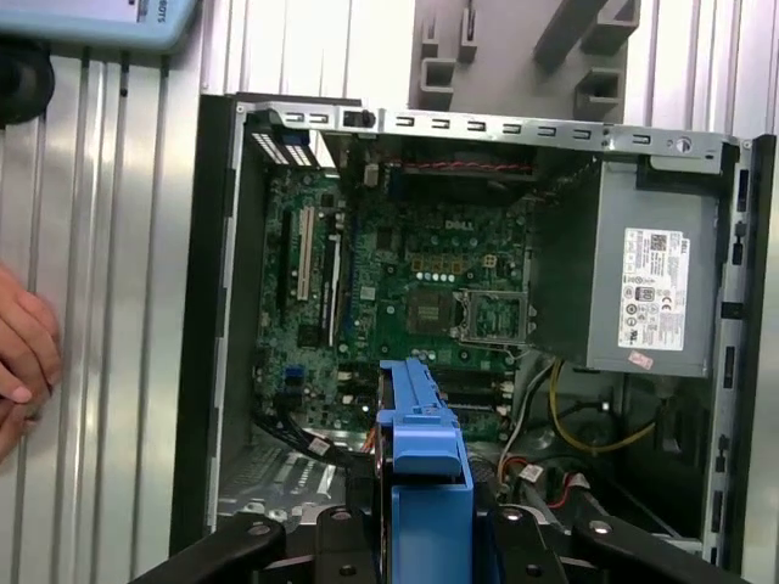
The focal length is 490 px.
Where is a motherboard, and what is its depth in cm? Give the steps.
Pixel: (382, 270)
Edges: (262, 291), (528, 311)
Size in the image = sqrt((528 - 262)^2 + (311 - 291)^2) = 267 px
Real size ≈ 24.7 cm
Distance = focal length * real size / size in the image = 490 * 24.7 / 267 = 45.3 cm
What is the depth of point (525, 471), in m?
0.391
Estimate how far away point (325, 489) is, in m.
0.352
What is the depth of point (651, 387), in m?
0.410
